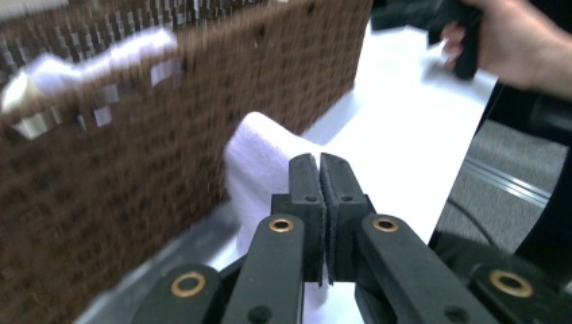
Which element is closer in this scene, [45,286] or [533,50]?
[45,286]

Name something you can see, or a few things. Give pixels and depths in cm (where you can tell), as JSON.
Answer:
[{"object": "woven basket wall", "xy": [135, 162], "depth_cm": 13.5}, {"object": "pale cloth", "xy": [261, 162]}]

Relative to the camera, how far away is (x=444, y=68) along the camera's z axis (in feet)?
1.26

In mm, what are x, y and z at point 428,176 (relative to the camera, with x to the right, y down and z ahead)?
(120, 12, 247)

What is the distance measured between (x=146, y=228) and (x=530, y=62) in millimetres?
378

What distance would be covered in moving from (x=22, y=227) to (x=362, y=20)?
28.0 cm

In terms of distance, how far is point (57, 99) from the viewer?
3.87 inches

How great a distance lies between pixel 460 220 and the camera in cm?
101.5

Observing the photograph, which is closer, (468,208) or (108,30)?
(108,30)

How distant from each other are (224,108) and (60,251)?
0.10 m

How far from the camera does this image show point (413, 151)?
0.27m

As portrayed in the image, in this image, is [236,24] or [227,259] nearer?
[236,24]

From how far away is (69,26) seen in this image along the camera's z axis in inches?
11.67

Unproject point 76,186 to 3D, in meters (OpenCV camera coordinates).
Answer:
(-0.085, 0.010, 0.118)

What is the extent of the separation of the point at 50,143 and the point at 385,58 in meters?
0.39

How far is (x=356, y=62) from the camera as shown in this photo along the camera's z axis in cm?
30.5

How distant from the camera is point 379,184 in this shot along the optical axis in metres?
0.24

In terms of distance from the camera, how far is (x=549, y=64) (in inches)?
11.14
